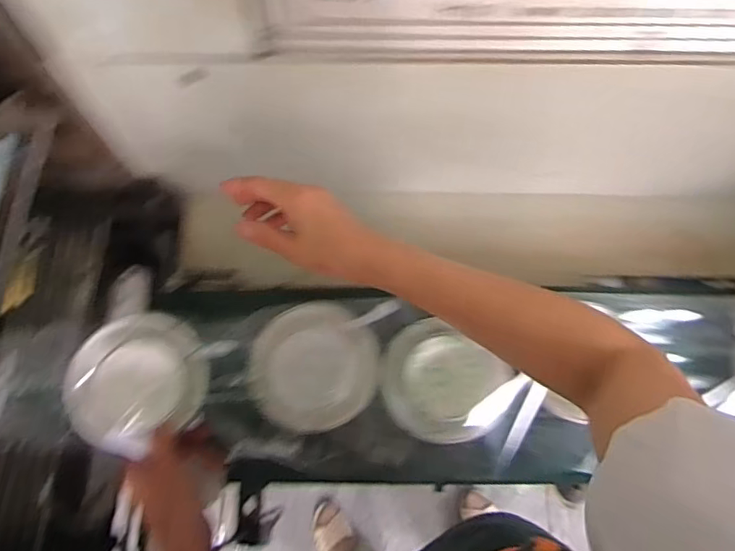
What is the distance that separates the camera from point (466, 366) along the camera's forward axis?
47.3cm

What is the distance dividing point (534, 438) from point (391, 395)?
0.157 meters

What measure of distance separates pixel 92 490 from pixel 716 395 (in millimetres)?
634

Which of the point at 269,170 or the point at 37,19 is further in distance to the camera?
the point at 269,170

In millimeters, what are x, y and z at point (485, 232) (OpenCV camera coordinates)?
(146, -54, 667)

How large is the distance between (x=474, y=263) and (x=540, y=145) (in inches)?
6.33

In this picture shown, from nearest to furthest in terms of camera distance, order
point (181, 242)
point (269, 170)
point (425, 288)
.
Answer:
point (425, 288) → point (269, 170) → point (181, 242)

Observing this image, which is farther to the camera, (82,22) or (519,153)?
(519,153)

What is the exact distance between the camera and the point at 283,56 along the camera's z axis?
1.525ft

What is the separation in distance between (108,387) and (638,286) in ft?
1.904

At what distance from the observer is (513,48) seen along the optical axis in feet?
1.510

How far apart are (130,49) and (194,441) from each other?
347 mm

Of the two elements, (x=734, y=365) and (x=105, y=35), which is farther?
(x=734, y=365)

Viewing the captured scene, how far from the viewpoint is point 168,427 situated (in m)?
0.479

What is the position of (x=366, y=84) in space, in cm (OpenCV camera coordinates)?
(-0.1, -20.2, 56.8)

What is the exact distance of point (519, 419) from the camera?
18.75 inches

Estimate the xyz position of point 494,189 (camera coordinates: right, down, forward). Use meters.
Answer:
(0.153, -0.105, 0.649)

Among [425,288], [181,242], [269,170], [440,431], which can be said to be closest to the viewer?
[425,288]

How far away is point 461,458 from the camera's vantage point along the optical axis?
515 millimetres

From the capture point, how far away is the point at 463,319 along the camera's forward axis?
41.9 centimetres

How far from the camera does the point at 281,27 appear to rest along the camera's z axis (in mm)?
437

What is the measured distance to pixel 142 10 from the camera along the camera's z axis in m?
0.415

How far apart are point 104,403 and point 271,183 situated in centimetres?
24.8
